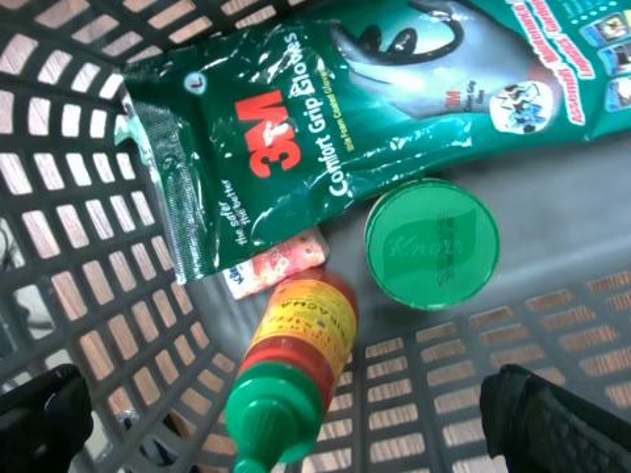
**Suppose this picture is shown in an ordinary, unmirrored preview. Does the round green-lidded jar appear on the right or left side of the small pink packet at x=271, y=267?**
Right

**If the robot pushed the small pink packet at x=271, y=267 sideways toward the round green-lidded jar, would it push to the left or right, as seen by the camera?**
Right

